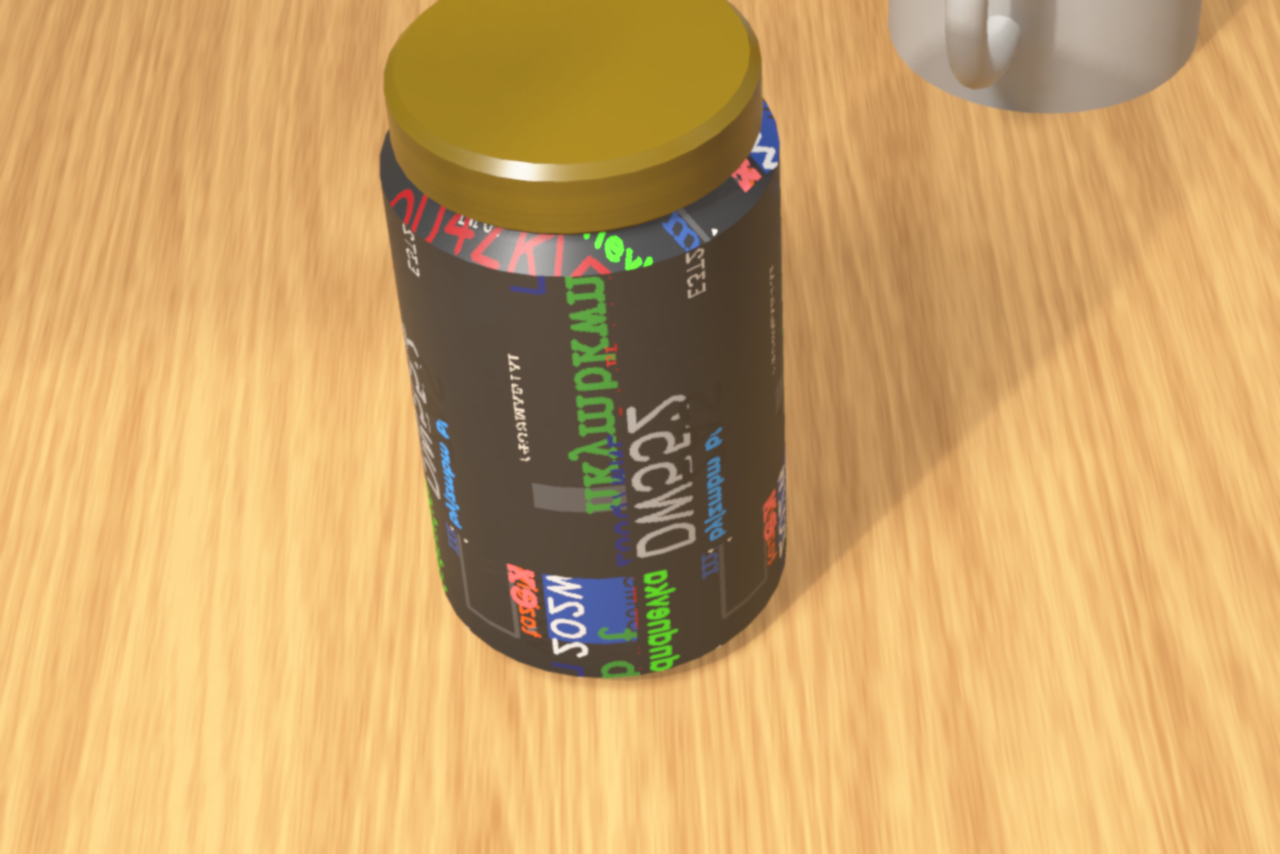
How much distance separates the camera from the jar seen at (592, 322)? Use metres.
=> 0.445 m or so.
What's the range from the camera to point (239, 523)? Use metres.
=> 0.553 m, roughly.
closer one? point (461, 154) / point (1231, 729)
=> Going with point (461, 154).
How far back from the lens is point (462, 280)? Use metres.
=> About 0.446 m from the camera.
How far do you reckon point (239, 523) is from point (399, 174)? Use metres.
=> Roughly 0.125 m.
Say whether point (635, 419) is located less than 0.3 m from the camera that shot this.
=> No.
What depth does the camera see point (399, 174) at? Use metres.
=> I'd say 0.456 m.
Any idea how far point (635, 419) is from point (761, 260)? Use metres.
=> Just about 0.036 m.
